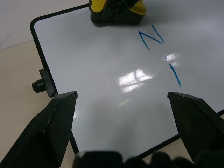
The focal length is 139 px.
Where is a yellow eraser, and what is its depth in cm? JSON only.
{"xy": [117, 10], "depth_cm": 15.4}
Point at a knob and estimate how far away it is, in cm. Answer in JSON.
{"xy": [39, 85], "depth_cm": 15.0}
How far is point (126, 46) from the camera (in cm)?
17.5
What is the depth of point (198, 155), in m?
0.070
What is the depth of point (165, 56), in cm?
17.6
